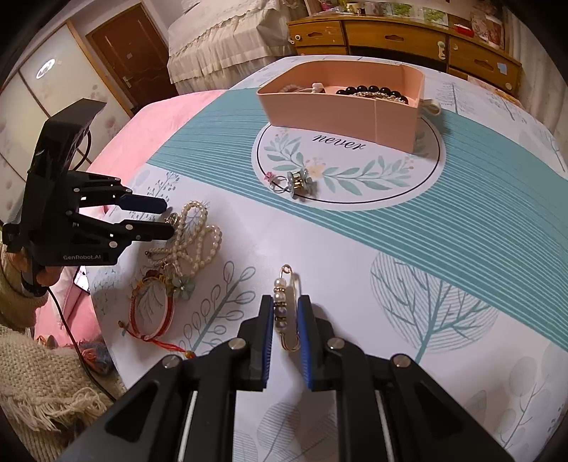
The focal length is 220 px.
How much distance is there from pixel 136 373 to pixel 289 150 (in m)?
0.262

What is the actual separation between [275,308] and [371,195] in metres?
0.107

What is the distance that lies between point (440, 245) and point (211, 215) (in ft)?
0.625

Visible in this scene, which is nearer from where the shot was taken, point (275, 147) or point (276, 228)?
point (276, 228)

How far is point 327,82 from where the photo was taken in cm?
25.3

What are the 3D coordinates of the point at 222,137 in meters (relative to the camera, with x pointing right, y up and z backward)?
(-0.085, 0.145, -0.261)

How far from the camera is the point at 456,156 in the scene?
146 mm

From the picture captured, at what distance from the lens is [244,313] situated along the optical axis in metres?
0.140

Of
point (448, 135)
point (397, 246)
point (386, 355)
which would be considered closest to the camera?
point (386, 355)

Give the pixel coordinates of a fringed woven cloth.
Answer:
(43, 384)

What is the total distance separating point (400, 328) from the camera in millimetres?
107

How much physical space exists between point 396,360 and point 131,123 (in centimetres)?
192.6

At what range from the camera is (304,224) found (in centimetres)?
15.9

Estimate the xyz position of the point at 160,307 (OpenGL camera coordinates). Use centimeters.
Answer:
(-10.9, -5.5, -16.2)

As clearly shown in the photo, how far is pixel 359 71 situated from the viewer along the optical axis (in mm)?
211

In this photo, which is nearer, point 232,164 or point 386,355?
point 386,355

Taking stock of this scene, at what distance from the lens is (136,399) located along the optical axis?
43mm

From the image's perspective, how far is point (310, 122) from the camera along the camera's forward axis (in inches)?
7.93
